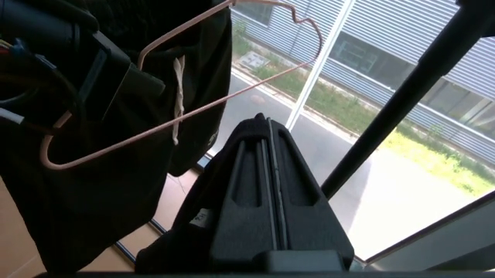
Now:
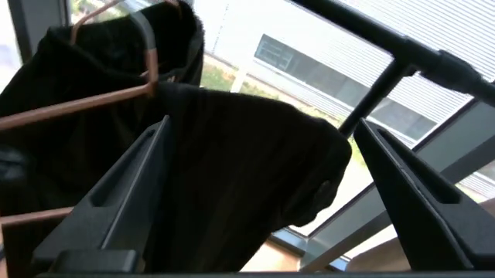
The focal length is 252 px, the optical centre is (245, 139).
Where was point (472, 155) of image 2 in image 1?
out of view
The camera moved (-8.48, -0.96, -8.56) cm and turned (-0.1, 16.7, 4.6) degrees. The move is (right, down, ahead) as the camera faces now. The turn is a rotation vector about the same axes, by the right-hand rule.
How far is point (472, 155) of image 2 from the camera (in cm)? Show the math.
Match in image 1: out of view, so can't triangulate
Estimated depth: about 70.0 cm
